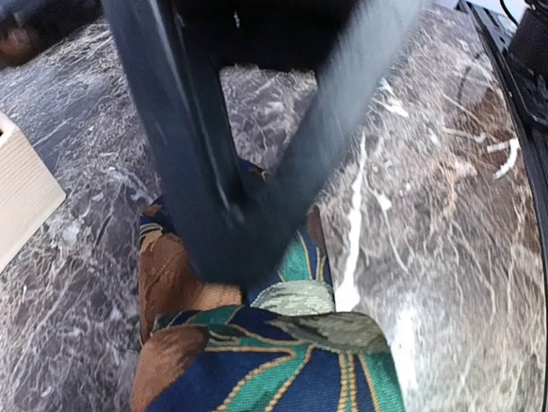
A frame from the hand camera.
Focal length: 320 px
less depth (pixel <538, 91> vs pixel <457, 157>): pixel <457, 157>
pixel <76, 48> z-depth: 9.9 inches
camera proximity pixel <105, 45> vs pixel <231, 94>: pixel <231, 94>
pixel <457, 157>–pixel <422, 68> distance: 3.9 inches
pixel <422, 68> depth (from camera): 9.0 inches
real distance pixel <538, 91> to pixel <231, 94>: 10.7 inches
